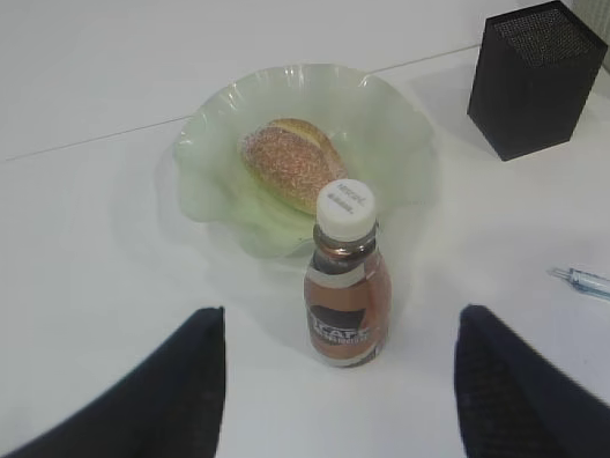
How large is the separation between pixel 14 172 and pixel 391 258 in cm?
36.4

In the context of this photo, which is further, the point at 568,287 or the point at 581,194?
the point at 581,194

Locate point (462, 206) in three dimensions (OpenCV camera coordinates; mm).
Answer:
(137, -20, 489)

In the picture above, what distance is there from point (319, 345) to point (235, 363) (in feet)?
0.229

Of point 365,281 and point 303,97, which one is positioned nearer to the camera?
point 365,281

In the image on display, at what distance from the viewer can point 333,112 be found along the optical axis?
534 millimetres

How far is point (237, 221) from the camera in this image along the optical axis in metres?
0.477

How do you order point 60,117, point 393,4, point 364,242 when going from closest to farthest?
point 364,242, point 60,117, point 393,4

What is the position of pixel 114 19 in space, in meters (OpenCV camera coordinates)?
(-0.228, -0.252, 0.686)

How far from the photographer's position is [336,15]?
66.2cm

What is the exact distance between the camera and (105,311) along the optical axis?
458 mm

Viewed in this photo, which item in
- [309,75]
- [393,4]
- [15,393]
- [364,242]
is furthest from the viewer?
[393,4]

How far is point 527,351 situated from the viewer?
99 mm

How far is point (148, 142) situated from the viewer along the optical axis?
56.2 centimetres

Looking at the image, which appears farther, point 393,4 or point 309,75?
point 393,4

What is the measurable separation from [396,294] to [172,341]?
1.174 ft

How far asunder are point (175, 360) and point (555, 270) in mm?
414

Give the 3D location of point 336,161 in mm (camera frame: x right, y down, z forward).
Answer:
(26, -56, 466)

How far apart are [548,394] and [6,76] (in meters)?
0.687

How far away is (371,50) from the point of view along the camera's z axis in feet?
2.039

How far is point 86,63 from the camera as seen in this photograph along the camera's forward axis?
64.0cm

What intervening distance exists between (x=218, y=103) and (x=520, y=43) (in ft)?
0.860

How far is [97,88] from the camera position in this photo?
615 millimetres
